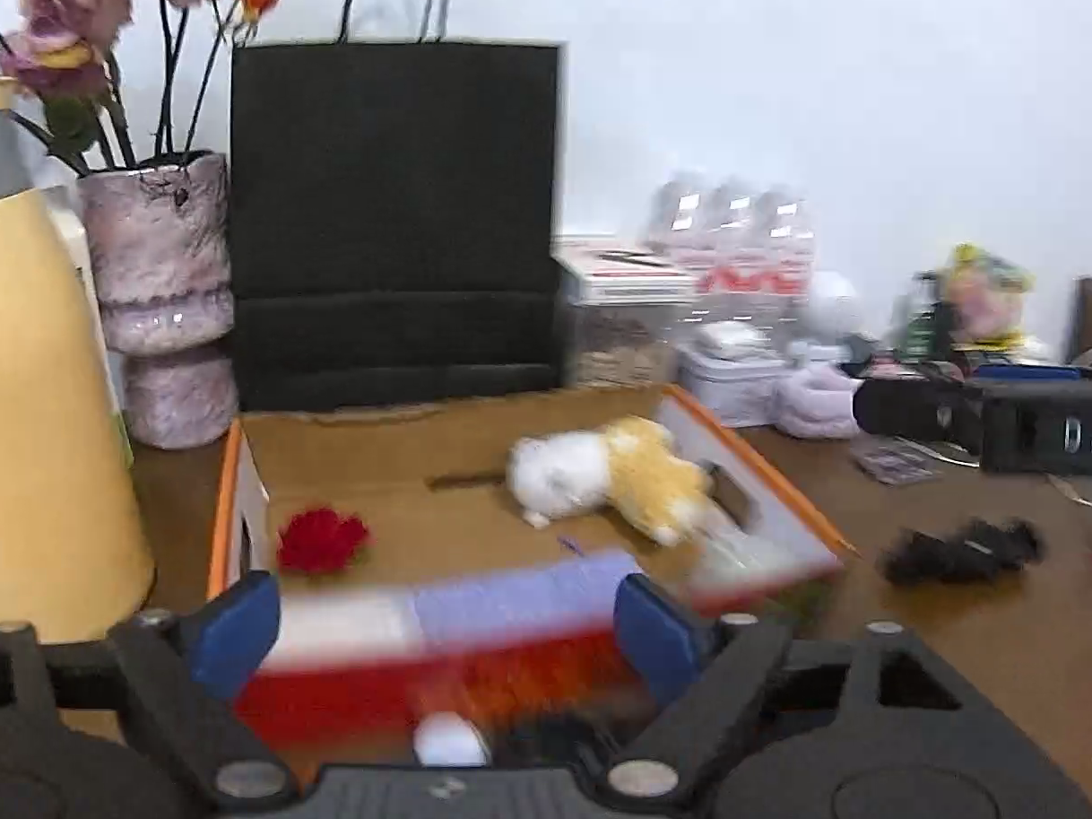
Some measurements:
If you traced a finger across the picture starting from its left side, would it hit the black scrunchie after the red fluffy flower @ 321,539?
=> yes
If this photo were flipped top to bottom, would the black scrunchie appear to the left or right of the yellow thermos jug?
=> right
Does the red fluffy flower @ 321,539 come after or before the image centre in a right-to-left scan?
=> after
